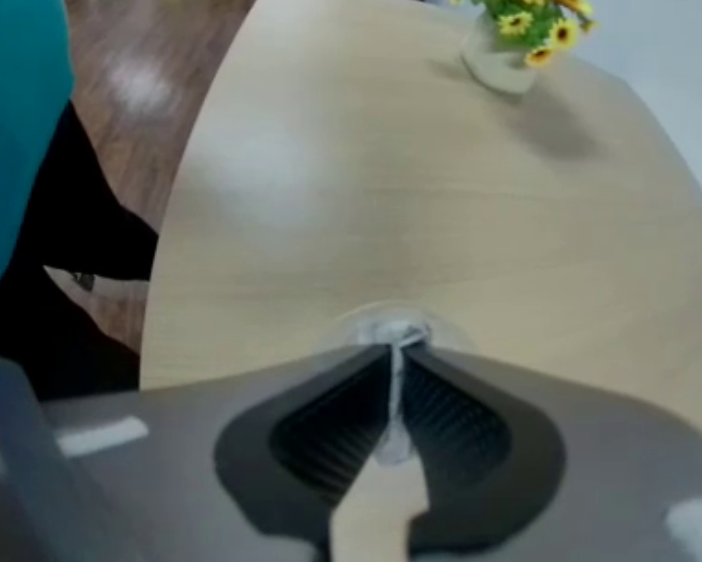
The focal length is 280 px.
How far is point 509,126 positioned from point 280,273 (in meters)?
0.298

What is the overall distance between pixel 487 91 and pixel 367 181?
236 millimetres

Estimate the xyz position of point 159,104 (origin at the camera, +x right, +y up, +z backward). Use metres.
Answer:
(-0.924, 0.750, -1.006)

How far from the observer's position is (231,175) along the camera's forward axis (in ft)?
0.648

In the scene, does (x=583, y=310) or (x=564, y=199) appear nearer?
(x=583, y=310)

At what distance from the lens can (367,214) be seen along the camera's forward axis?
0.203m

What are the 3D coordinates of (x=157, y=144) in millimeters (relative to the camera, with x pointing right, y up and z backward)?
(-815, 506, -950)

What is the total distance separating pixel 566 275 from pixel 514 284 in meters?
0.064

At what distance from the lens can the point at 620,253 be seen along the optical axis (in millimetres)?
228

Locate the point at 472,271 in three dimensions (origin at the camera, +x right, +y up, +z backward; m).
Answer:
(0.092, 0.005, -0.201)

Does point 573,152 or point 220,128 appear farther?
point 573,152

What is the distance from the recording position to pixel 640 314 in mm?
209

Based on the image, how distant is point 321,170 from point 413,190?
77 millimetres

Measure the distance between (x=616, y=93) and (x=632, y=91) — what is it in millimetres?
189

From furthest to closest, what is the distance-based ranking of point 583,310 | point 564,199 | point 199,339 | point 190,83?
1. point 190,83
2. point 564,199
3. point 583,310
4. point 199,339

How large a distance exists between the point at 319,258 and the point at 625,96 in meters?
0.832

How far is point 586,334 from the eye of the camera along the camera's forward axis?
197 millimetres

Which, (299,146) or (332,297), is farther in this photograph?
(299,146)

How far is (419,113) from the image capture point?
243 mm

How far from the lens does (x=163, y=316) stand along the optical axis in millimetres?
167

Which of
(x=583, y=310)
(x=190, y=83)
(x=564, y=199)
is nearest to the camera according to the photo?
(x=583, y=310)

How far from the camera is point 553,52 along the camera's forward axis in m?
0.174

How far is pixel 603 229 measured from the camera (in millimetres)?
234
